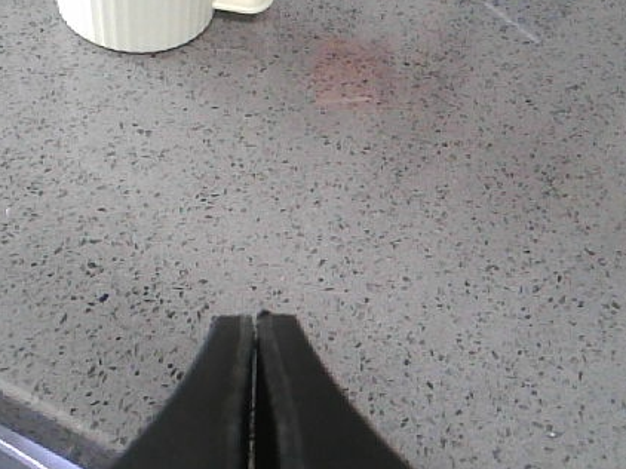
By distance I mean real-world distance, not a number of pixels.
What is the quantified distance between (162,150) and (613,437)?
0.189m

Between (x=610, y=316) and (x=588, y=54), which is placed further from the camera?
(x=588, y=54)

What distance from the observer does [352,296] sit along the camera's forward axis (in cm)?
26.3

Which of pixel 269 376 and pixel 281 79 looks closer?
pixel 269 376

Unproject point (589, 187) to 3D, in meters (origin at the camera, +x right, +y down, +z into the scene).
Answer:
(0.115, -0.020, 0.319)

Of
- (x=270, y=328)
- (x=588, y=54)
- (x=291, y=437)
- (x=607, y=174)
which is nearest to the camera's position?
(x=291, y=437)

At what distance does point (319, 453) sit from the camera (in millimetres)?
75

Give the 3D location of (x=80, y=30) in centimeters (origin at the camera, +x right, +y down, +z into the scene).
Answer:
(-10.4, -9.2, 31.8)

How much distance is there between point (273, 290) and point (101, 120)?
0.105 m

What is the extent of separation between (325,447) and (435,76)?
29.3cm

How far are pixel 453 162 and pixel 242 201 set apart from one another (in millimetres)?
94

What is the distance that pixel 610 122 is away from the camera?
1.140 ft

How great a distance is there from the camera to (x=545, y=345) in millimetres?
266

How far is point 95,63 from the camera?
1.028ft

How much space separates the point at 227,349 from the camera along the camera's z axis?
0.100 m

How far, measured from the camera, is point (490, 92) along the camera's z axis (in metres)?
0.347

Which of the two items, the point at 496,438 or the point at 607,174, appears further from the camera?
the point at 607,174

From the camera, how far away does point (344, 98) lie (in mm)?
328

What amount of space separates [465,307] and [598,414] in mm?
53

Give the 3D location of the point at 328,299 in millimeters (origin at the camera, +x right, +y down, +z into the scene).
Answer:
(5, 23, 260)

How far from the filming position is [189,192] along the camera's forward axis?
0.918 feet

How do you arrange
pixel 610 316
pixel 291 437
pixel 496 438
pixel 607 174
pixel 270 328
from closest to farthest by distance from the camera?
pixel 291 437, pixel 270 328, pixel 496 438, pixel 610 316, pixel 607 174

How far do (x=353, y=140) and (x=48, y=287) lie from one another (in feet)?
0.459
